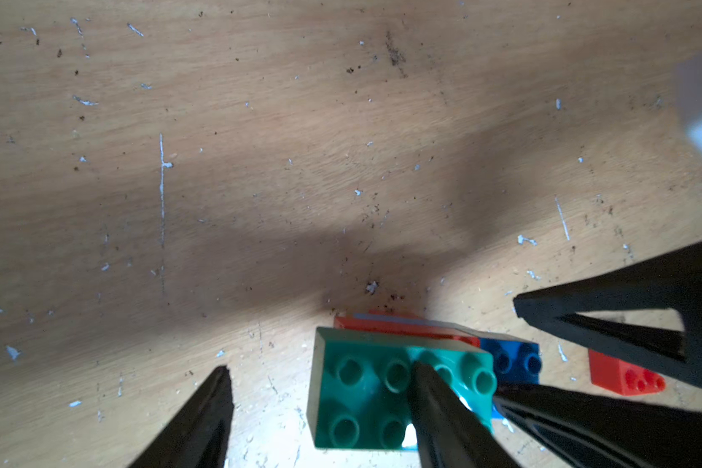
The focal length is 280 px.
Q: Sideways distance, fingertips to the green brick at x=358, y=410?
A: 12 mm to the right
